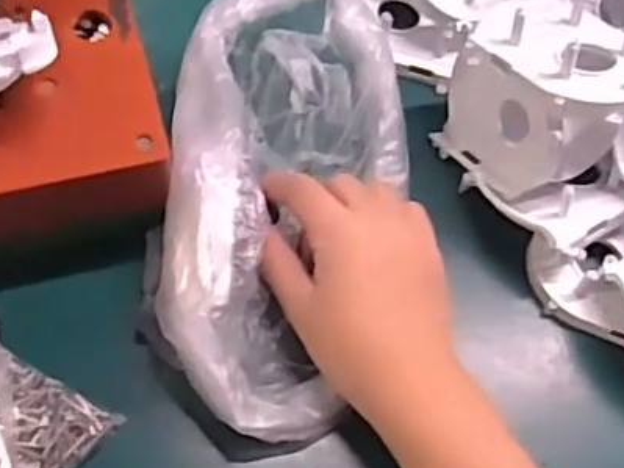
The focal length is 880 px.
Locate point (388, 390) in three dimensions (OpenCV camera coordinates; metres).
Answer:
(0.031, 0.065, 0.372)

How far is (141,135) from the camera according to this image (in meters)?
0.370

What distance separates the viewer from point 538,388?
414 millimetres

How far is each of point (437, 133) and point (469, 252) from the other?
65 millimetres

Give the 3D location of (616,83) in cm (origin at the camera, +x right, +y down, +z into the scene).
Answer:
(13.0, -6.5, 38.2)

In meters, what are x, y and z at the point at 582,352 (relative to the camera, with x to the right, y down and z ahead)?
(0.131, 0.058, 0.438)

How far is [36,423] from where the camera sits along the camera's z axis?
0.346 metres

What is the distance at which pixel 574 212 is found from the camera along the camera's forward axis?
1.378 feet

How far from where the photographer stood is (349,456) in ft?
1.296

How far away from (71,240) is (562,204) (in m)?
0.236

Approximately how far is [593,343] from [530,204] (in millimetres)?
76

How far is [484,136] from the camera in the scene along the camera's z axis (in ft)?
1.450

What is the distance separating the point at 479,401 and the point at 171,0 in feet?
0.971

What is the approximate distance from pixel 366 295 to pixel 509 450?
0.084m

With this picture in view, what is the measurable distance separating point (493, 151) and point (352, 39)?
0.090 meters

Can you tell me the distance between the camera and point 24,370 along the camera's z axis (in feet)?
1.194

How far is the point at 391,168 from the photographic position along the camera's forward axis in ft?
1.444

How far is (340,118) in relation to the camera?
0.435 meters
